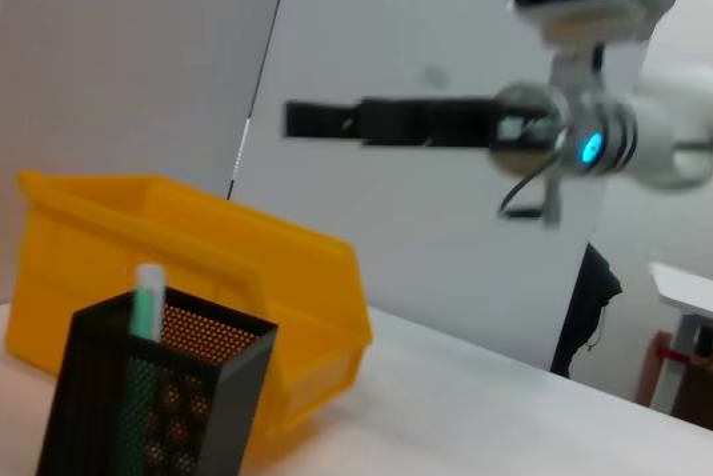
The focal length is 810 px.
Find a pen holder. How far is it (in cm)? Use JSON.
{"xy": [156, 395], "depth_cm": 34.2}
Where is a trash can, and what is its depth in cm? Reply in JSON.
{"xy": [223, 260], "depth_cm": 46.5}
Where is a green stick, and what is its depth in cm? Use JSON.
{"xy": [148, 295], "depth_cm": 38.2}
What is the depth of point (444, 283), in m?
0.885
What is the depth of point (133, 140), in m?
0.735
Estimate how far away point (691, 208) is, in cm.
253.4
